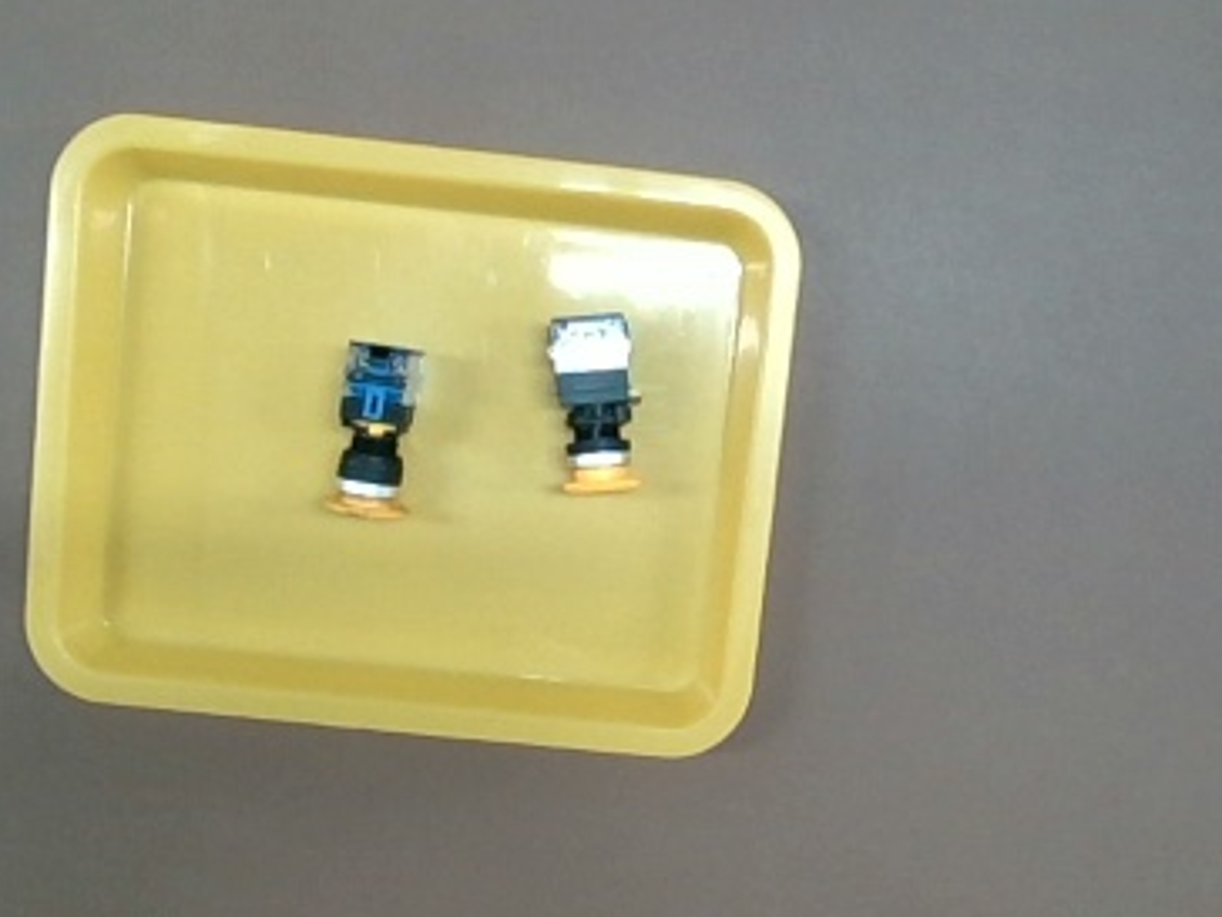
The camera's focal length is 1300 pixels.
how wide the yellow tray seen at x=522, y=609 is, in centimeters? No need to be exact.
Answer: 33
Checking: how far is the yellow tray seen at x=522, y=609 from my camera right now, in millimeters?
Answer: 617
